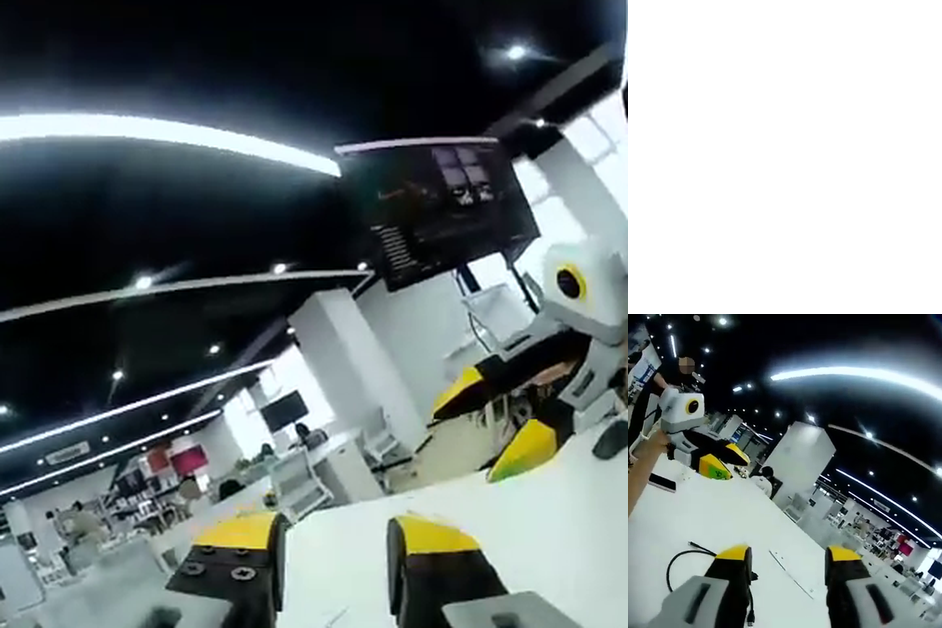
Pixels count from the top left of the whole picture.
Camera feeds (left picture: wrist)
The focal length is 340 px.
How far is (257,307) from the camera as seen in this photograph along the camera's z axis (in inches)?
189.19

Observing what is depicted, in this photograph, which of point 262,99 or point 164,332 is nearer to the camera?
point 262,99

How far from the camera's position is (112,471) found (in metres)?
5.128

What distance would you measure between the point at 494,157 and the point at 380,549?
1120mm

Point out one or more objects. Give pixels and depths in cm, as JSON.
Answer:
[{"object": "monitor", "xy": [434, 208], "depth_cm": 77.9}, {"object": "table", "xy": [596, 546], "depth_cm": 22.7}, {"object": "dark mouse", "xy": [612, 438], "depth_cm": 41.0}]

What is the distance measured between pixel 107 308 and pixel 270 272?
6.393 ft

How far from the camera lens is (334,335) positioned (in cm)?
461.7

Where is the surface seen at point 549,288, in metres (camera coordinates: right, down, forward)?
(0.185, -0.025, 0.226)

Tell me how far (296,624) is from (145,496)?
5.128m

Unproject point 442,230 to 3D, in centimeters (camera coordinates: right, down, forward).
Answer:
(30.8, -20.8, 77.6)

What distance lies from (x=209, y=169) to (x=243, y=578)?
2821 mm

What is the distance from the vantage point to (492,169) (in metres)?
0.873

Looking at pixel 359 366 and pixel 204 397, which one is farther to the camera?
pixel 204 397

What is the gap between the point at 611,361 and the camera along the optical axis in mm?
173

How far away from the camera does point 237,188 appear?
2797mm

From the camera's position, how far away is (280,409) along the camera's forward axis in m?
4.205

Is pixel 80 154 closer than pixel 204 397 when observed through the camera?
Yes

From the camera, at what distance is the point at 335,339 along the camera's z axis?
4.599m
